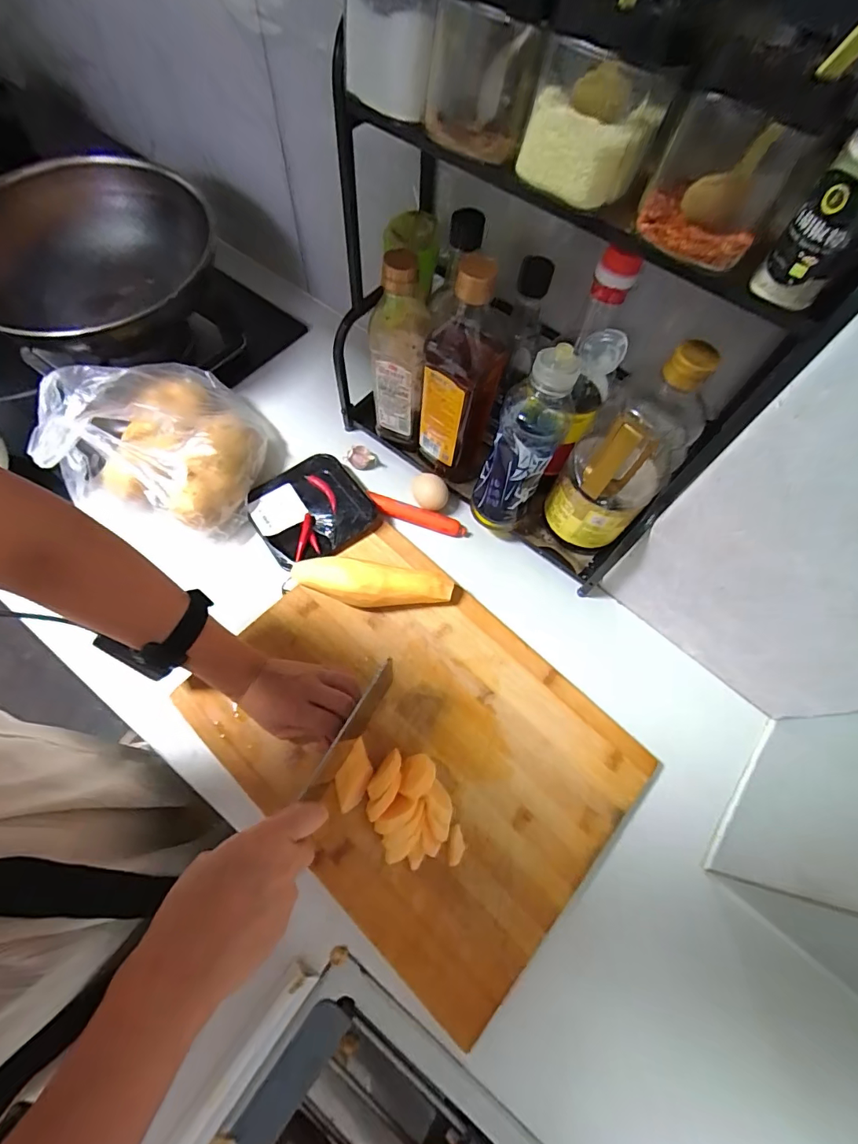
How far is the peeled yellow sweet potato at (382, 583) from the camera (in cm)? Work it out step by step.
Endpoints: (290, 574), (452, 596)
Real size ≈ 18.3 cm
Size in the image = √((452 − 290)² + (596 − 574)²) = 163 px
Focal length ≈ 460 px
Depth = focal length × real size / size in the image = 460 × 18.3 / 163 = 51.6 cm
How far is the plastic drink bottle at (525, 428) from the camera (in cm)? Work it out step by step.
Endpoints: (572, 345), (482, 525)
Real size ≈ 21.1 cm
Size in the image = √((572 − 482)² + (525 − 345)²) = 201 px
Depth = focal length × real size / size in the image = 460 × 21.1 / 201 = 48.3 cm
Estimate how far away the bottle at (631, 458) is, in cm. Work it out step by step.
Endpoints: (710, 344), (566, 544)
Real size ≈ 24.9 cm
Size in the image = √((710 − 566)² + (544 − 344)²) = 246 px
Depth = focal length × real size / size in the image = 460 × 24.9 / 246 = 46.6 cm
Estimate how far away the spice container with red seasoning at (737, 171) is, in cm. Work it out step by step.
Endpoints: (758, 111), (679, 263)
Real size ≈ 10.1 cm
Size in the image = √((758 − 679)² + (263 − 111)²) = 171 px
Depth = focal length × real size / size in the image = 460 × 10.1 / 171 = 27.2 cm
